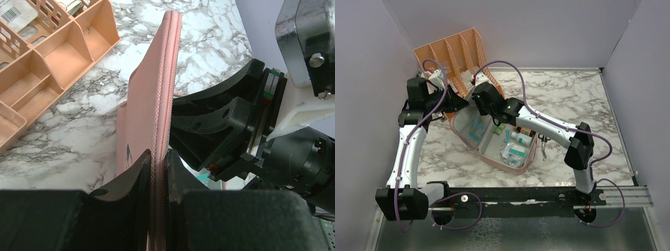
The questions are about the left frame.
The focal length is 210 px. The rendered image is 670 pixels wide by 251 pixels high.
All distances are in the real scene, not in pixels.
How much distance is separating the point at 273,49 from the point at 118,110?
0.670 metres

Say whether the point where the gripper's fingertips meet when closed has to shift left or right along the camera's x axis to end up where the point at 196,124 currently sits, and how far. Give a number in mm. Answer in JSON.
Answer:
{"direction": "right", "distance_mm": 29}

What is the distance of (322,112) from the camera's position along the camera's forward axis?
0.114m

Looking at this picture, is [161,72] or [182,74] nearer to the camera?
[161,72]

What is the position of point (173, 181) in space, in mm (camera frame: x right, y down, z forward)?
(1, 23, 86)

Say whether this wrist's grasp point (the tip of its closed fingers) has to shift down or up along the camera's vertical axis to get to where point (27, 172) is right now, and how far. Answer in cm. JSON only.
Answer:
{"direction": "down", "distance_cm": 5.2}

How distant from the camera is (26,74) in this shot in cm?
32.6

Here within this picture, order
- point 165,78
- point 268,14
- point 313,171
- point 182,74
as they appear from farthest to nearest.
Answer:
1. point 268,14
2. point 182,74
3. point 313,171
4. point 165,78

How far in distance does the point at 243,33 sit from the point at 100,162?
0.714 m

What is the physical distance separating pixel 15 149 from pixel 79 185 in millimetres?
115

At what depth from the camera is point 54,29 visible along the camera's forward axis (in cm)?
35.4

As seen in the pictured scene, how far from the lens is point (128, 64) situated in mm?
460

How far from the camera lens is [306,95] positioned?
0.112 meters

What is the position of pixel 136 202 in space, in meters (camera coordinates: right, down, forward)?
(-0.011, 0.026, 0.071)

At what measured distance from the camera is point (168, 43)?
0.454 ft

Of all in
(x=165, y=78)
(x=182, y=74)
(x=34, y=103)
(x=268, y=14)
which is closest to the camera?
(x=165, y=78)

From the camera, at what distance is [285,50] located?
9.6cm

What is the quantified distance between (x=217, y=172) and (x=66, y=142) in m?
0.284

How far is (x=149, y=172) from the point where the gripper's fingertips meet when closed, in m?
0.034

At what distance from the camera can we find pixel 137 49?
48.2cm

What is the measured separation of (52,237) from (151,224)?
93 millimetres

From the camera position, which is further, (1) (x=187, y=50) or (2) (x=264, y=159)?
(1) (x=187, y=50)

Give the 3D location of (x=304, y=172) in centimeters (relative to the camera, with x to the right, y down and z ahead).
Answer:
(10.3, 3.4, 15.4)

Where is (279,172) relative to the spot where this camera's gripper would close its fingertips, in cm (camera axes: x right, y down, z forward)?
(9.3, 1.6, 1.0)

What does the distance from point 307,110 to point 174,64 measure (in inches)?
3.35

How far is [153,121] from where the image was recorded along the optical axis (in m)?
0.130

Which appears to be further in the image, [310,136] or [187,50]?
[187,50]
